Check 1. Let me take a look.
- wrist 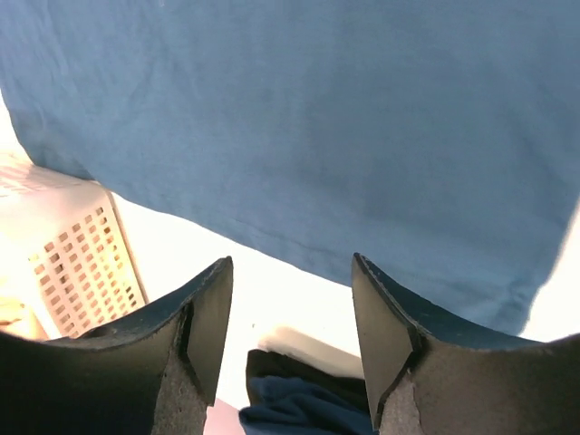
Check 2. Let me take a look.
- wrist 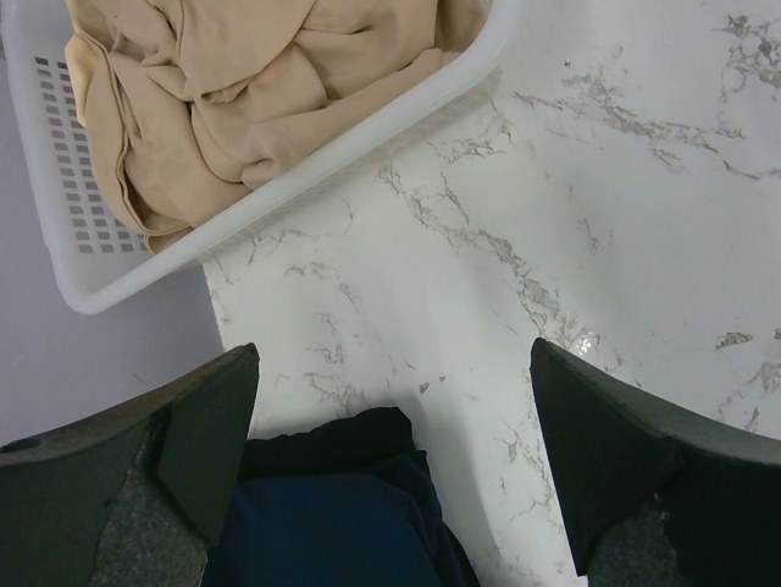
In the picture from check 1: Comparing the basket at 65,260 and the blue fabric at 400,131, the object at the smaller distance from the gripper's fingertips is the blue fabric.
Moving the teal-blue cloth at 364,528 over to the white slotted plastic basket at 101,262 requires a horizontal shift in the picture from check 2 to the left.
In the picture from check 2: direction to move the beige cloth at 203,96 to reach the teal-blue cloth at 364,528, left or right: right
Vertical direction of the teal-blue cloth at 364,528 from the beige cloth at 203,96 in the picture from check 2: down
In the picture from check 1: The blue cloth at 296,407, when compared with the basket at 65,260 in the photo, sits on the right.
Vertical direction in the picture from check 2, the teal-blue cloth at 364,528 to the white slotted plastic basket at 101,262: up.
